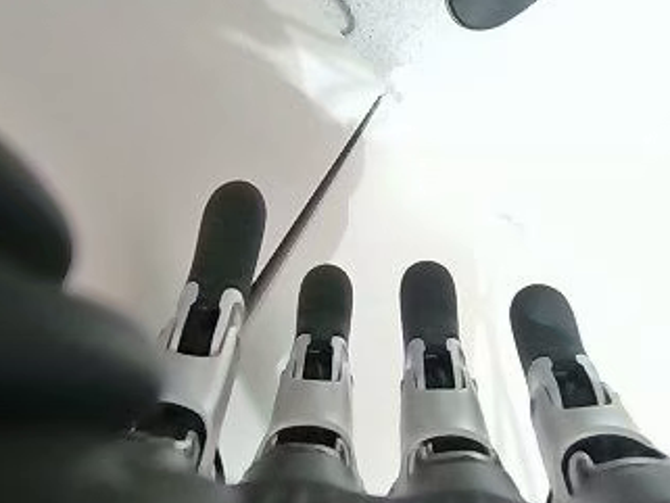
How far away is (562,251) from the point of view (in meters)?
0.62

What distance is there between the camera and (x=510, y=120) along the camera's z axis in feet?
1.91

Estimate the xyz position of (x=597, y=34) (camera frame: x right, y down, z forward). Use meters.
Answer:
(0.223, -0.184, 0.549)

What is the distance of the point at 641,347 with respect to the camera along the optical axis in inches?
25.00

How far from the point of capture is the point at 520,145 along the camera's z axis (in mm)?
589

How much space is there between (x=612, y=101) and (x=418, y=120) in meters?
0.17

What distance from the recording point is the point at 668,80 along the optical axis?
552mm

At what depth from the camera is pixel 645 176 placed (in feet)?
1.90

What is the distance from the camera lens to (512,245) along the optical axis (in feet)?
2.04

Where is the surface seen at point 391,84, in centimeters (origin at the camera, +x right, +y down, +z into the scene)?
(5.2, -15.3, 58.6)

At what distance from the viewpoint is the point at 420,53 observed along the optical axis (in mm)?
574

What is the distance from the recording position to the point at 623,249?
606 mm

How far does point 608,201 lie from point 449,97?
0.18m

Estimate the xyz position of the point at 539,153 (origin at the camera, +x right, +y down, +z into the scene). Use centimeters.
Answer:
(19.0, -9.0, 59.0)
